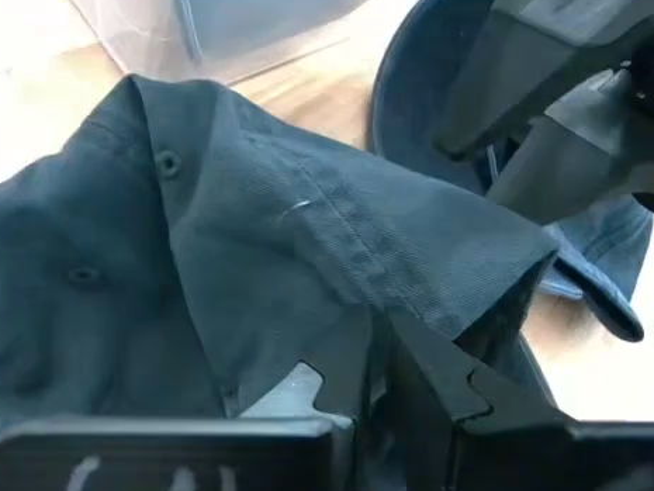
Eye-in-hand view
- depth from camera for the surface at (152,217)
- Approximately 15 cm.
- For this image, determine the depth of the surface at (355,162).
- Estimated at 13 cm.
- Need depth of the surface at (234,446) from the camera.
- Somewhere near 3 cm.
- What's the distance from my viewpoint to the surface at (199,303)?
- It's 13 cm away.
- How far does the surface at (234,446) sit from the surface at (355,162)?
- Roughly 10 cm.
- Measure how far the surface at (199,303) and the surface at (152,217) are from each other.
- Roughly 4 cm.
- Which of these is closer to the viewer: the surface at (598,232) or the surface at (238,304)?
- It's the surface at (238,304).
